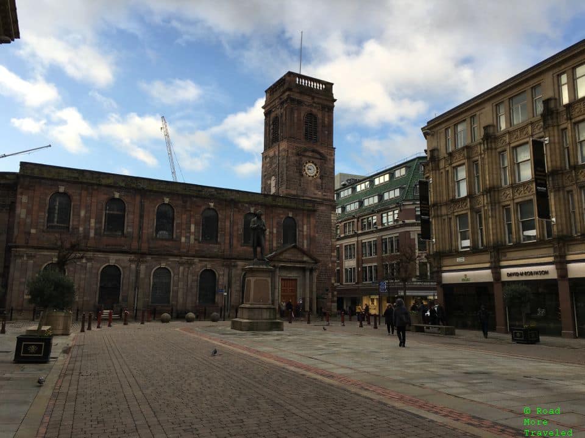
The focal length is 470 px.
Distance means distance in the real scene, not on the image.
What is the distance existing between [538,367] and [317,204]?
43.8m

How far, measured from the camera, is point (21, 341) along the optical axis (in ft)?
41.6

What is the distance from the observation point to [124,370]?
11.8 meters

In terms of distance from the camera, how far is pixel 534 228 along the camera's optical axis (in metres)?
27.3

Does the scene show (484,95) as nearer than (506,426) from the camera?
No

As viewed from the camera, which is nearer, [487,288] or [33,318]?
[487,288]

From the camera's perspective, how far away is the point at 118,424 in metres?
6.87

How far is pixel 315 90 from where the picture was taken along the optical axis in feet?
196

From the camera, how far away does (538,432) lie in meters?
6.42

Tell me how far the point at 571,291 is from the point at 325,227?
109 feet

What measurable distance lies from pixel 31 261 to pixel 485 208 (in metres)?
34.7

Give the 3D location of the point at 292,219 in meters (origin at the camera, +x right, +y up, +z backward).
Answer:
(-0.03, -0.03, -51.88)

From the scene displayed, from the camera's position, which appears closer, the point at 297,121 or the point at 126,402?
the point at 126,402

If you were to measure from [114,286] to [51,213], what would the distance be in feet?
26.8

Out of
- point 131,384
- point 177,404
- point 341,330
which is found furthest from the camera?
point 341,330

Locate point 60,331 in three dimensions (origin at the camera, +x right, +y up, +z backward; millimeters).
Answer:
(-10912, -5306, -22219)

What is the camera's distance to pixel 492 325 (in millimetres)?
29672

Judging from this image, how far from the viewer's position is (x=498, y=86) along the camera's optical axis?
3014cm

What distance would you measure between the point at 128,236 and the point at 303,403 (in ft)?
124

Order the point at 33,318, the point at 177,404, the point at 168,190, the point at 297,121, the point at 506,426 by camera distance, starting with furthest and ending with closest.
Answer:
the point at 297,121
the point at 168,190
the point at 33,318
the point at 177,404
the point at 506,426

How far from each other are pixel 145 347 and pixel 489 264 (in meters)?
21.7

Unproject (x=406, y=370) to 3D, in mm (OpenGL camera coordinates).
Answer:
(2868, -3837, -11945)

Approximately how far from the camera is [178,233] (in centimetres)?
4522
